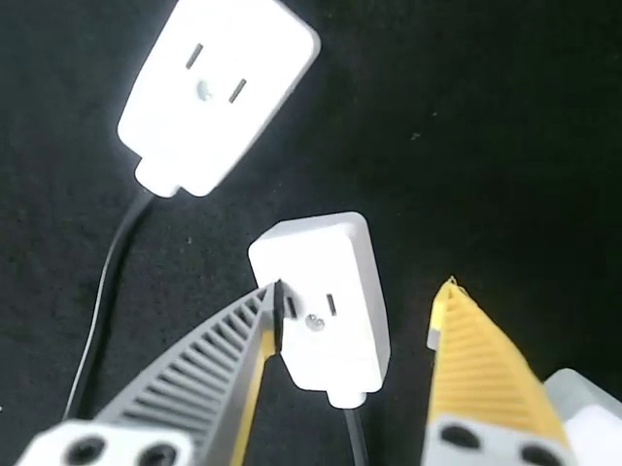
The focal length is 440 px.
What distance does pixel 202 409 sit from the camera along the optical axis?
84 millimetres

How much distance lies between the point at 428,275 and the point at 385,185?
0.095ft

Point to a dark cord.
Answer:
[356,436]

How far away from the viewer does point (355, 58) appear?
0.099 meters

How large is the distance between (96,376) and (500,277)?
12.0 cm

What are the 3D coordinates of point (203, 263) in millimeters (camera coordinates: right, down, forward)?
(-25, 10, 116)

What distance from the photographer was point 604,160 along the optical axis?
0.107 meters

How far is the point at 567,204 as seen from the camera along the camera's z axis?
0.112 meters

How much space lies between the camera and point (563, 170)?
0.109m

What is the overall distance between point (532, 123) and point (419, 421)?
0.096 m

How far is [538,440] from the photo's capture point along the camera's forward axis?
74 mm

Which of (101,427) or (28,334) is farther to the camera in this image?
(28,334)

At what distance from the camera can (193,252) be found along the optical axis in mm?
115

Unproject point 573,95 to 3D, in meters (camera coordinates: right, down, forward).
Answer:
(0.063, -0.030, 0.102)

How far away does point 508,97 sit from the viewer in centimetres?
10.2

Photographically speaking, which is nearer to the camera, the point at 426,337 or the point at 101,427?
the point at 101,427

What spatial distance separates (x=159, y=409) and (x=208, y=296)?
4.0 cm

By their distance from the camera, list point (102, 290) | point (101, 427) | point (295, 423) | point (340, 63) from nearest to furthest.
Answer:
point (101, 427)
point (340, 63)
point (102, 290)
point (295, 423)
